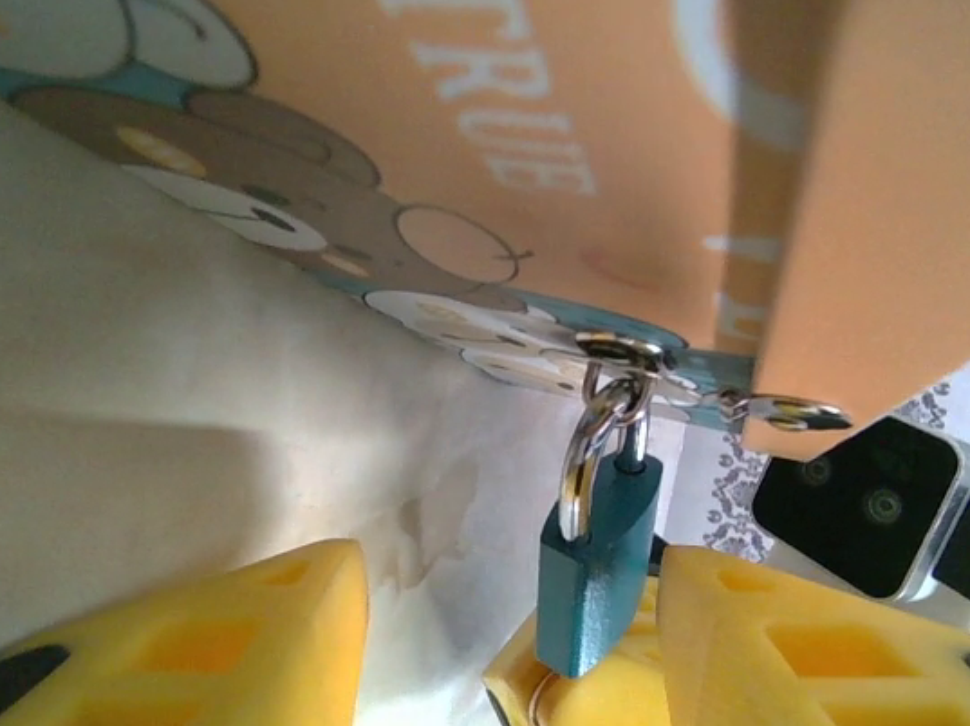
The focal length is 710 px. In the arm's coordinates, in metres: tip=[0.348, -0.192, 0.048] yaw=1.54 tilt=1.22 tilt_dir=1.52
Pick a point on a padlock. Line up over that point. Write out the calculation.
Padlock: pixel (600, 555)
Spot straight below the gripper: (512, 579)
Error right in the picture ≈ 0.005 m
Error up in the picture ≈ 0.003 m
Picture right, in the arm's axes = (cos(yaw), sin(yaw)) = (cos(1.54), sin(1.54)) = (0.031, 1.000)
Picture up, in the arm's axes = (-sin(yaw), cos(yaw)) = (-1.000, 0.031)
Move = error right × picture right + error up × picture up = 0.005 × (0.031, 1.000) + 0.003 × (-1.000, 0.031) = (-0.003, 0.005) m
New position = tip + move = (0.348, -0.192) + (-0.003, 0.005) = (0.345, -0.187) m
Distance to move = √((-0.003)² + 0.005²) = 0.006 m
Already lined up (within 0.02 m)? 0.006 < 0.02, so yes
